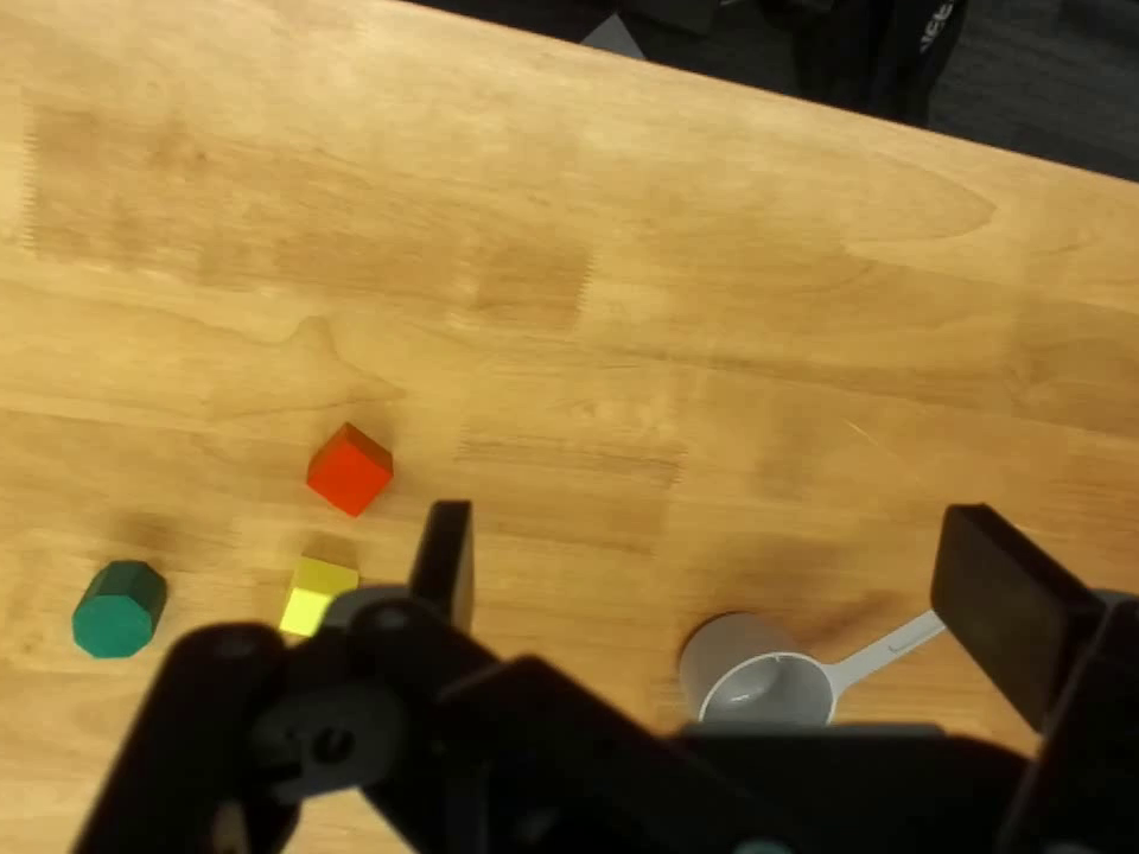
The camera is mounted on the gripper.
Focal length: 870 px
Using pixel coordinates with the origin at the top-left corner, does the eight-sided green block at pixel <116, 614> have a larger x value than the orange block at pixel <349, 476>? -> no
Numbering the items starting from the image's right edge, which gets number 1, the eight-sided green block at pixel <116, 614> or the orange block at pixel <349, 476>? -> the orange block
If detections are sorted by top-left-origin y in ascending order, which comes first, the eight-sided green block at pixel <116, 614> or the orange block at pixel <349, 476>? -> the orange block
